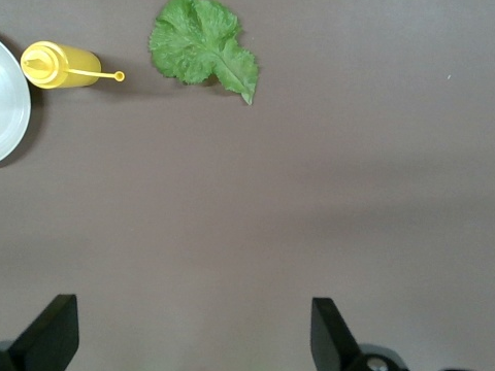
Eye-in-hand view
7 cm of clearance, enough for the lettuce?
Answer:
No.
I'm wondering how far the yellow bottle at (51, 66) is from the lettuce at (193, 43). (in centimeters)
Answer:
19.8 cm.
When you look at this picture and think about how far things are from the camera, which would you say is nearer, the lettuce or the yellow bottle?
Answer:
The yellow bottle.
